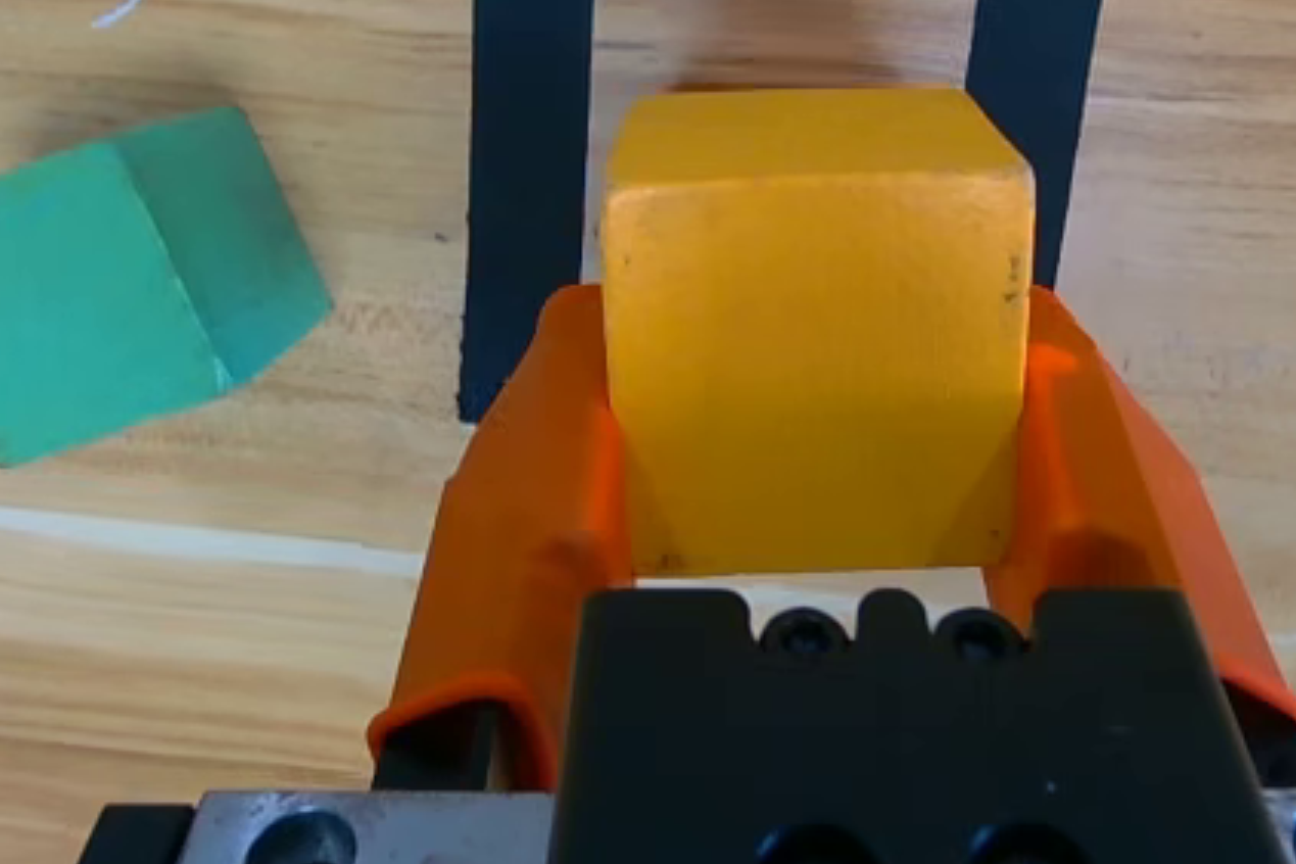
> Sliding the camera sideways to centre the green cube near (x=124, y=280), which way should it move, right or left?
left
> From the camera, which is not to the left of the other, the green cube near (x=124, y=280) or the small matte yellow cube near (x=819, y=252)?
the small matte yellow cube
